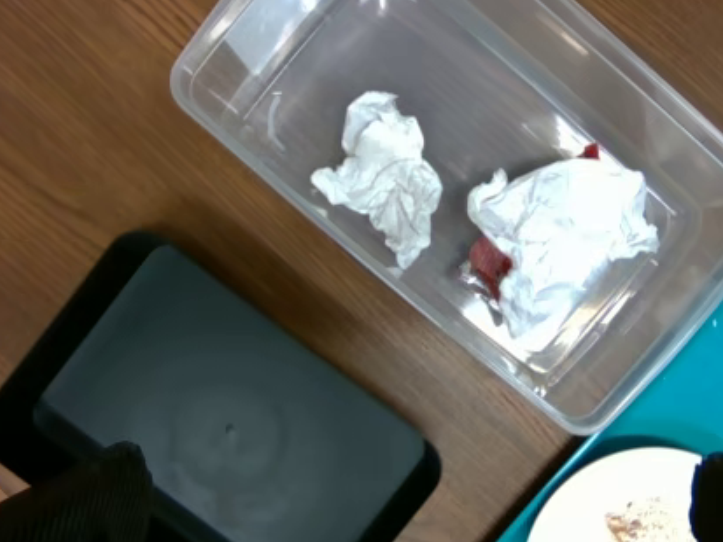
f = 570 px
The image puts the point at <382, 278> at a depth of 0.375 m.
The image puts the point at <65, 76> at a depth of 0.433 m.
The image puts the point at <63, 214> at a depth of 0.435 m.
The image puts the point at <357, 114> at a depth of 0.394 m.
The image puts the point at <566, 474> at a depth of 0.406 m.
